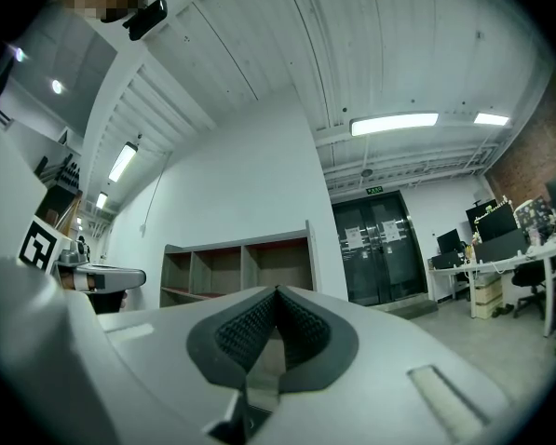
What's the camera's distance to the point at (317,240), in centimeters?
55.1
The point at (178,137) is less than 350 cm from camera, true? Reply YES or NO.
YES.
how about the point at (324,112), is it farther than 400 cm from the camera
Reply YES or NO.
NO.
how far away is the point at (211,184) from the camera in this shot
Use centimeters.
95.0
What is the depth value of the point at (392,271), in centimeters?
231.5
